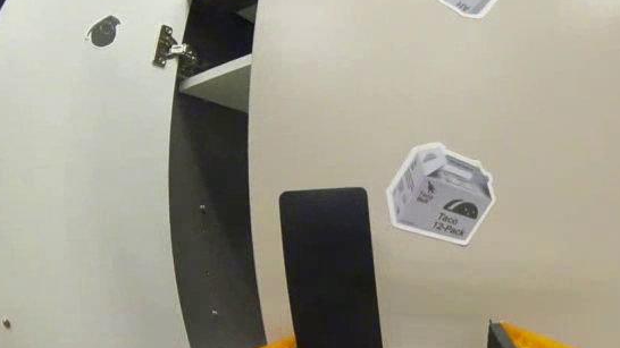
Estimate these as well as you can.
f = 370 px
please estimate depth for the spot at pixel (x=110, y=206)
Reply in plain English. Roughly 33.3 cm from the viewpoint.
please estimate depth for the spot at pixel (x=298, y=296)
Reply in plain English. Roughly 13.5 cm from the viewpoint.
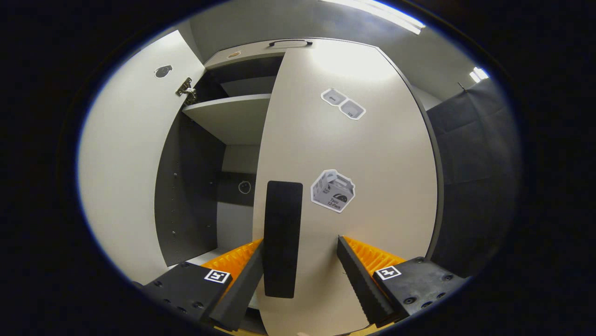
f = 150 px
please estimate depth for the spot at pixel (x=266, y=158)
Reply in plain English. Roughly 16.5 cm from the viewpoint.
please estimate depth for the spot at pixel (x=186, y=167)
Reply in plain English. Roughly 28.5 cm from the viewpoint.
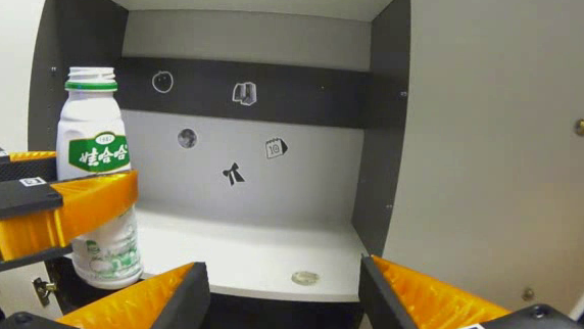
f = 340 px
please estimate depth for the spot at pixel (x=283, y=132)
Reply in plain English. Roughly 57.9 cm from the viewpoint.
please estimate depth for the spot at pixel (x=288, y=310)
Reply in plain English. Roughly 62.0 cm from the viewpoint.
